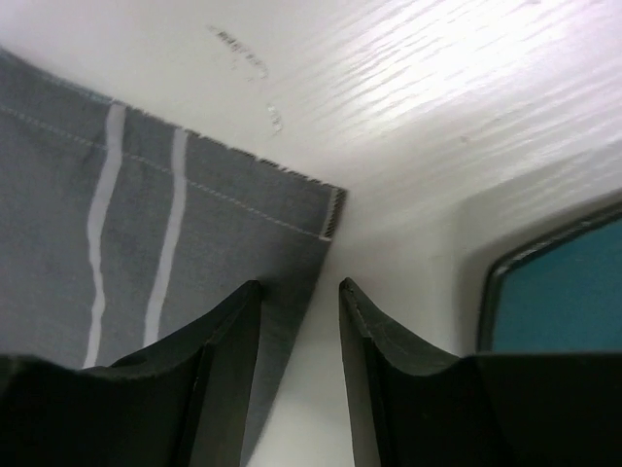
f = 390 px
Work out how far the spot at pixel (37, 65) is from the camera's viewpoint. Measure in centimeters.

Around 15.7 cm.

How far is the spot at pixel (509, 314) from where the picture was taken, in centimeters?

11.9 cm, roughly.

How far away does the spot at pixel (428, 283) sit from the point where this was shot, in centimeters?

The spot at pixel (428, 283) sits about 14.4 cm away.

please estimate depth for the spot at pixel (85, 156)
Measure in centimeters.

Around 15.7 cm.

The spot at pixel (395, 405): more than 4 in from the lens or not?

No

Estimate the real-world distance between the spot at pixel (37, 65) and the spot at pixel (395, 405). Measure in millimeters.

Roughly 190 mm.

